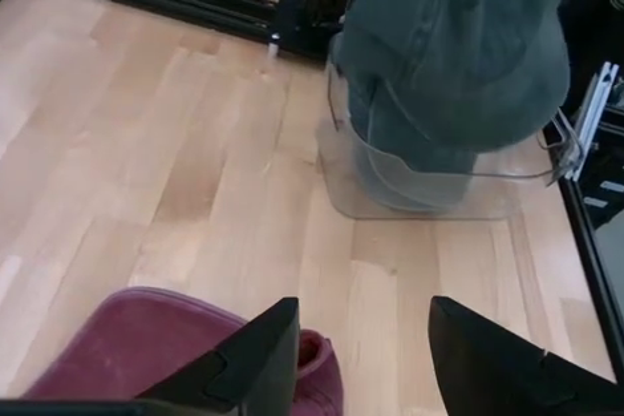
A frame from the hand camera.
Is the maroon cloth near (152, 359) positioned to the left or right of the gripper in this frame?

left

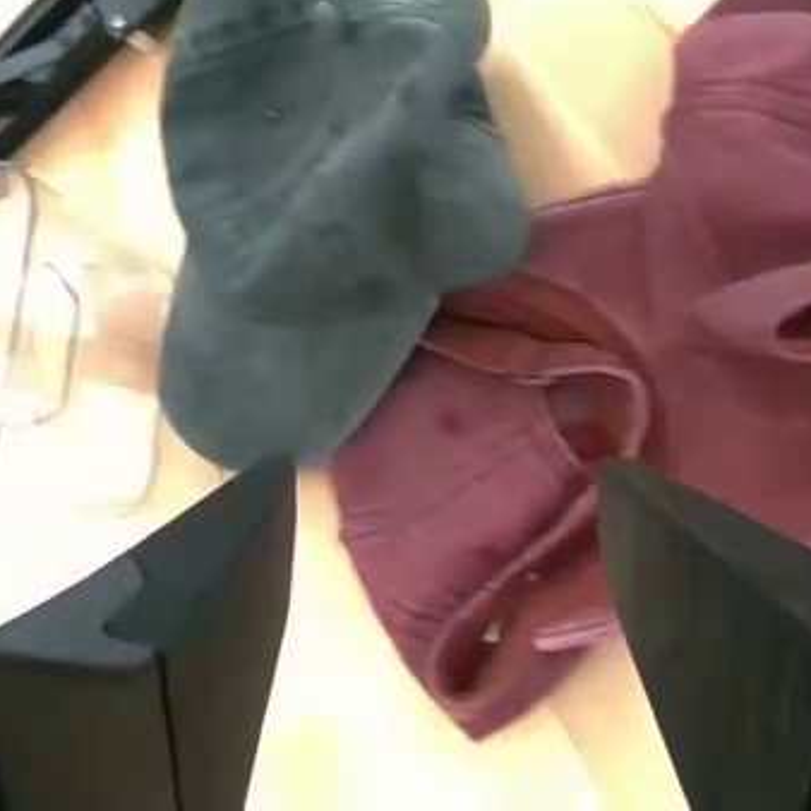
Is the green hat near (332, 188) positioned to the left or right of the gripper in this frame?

left

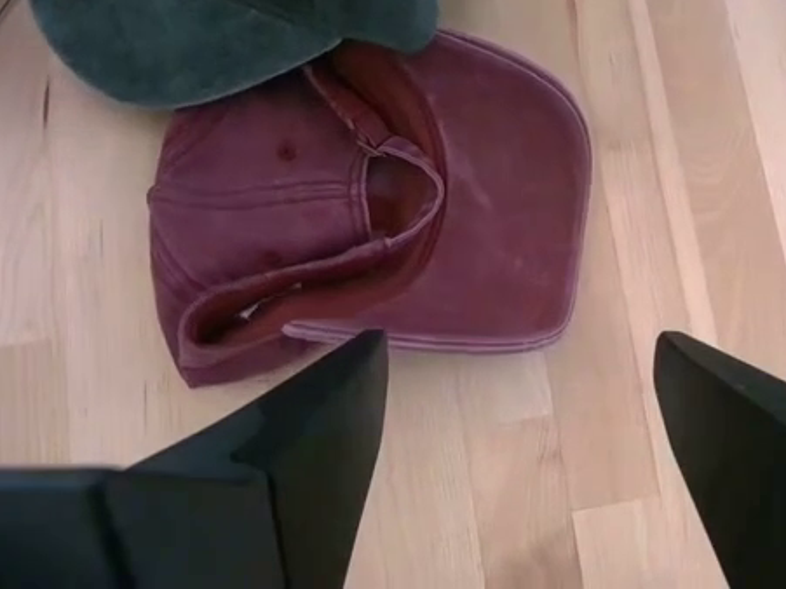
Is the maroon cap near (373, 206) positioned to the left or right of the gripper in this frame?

left

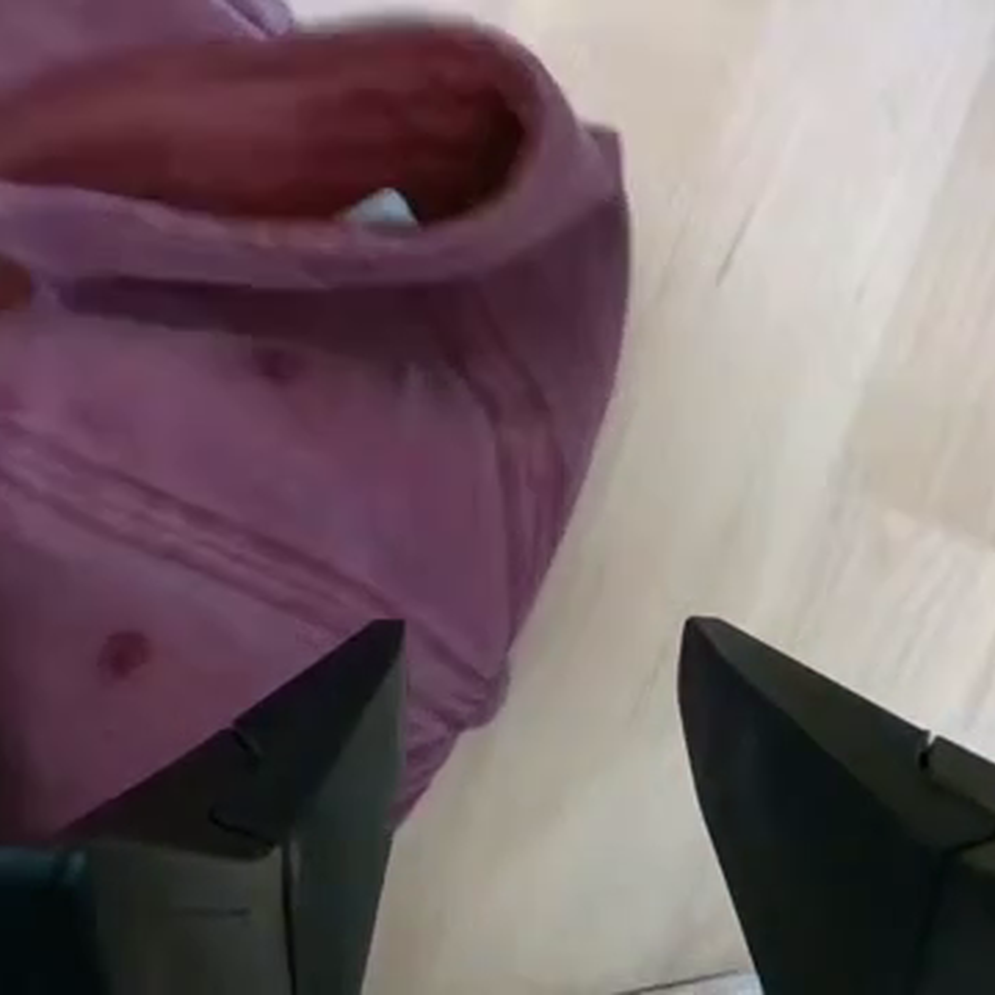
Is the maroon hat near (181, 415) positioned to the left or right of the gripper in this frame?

left

